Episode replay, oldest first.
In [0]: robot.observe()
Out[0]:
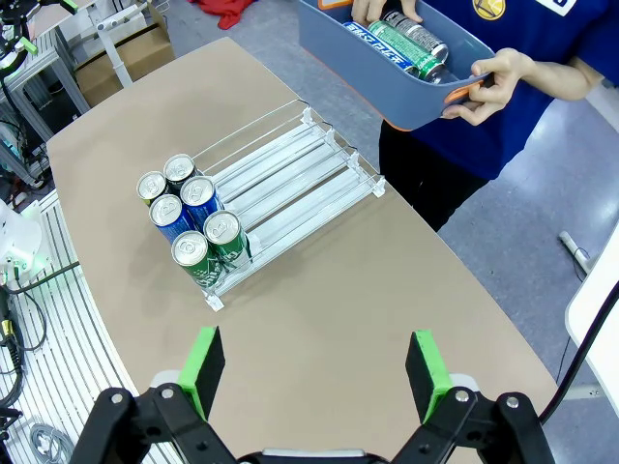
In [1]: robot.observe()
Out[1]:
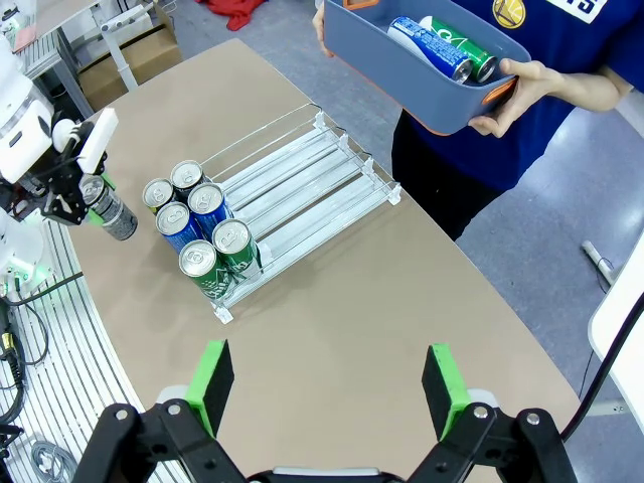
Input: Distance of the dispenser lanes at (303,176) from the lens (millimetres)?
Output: Approx. 664 mm
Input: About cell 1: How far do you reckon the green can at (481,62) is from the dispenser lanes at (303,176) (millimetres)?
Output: Approx. 382 mm
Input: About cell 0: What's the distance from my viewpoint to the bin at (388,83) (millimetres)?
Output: Approx. 397 mm
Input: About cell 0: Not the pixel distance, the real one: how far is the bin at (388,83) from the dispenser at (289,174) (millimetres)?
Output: Approx. 305 mm
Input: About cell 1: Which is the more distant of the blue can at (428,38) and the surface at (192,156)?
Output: The surface at (192,156)
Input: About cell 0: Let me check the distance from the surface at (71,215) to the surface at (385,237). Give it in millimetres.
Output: Approx. 659 mm
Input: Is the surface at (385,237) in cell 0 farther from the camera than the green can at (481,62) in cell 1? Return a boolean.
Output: True
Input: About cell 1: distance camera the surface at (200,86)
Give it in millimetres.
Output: Approx. 780 mm
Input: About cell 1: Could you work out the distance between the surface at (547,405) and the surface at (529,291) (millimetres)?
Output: Approx. 1157 mm
